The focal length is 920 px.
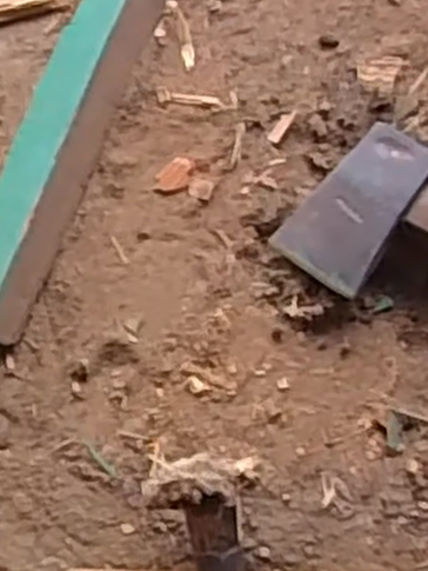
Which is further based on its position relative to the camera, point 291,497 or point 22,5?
point 22,5

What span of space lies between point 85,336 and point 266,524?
6.60 inches

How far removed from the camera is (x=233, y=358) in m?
0.60

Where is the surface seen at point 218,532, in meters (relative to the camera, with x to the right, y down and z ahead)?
(0.002, 0.136, 0.515)

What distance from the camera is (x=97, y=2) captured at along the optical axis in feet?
2.09

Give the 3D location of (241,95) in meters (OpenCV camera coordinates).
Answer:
(0.019, -0.134, 0.640)

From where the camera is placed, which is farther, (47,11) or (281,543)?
(47,11)

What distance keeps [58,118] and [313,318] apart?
8.57 inches

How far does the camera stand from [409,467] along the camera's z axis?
0.59m

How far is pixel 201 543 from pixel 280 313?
0.16 m

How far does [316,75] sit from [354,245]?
0.13 metres

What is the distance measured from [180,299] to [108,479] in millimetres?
125

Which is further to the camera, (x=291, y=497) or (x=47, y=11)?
(x=47, y=11)

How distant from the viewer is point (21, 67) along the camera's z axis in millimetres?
651

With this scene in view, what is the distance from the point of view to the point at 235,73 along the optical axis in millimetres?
644

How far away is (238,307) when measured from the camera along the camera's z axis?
1.997 feet

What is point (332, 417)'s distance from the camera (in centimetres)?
59.5

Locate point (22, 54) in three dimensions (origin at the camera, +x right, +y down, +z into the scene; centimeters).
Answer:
(-13.8, -16.7, 65.3)

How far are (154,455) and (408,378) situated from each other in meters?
0.17

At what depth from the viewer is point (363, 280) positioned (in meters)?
0.59

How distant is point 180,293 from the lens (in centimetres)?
61.5
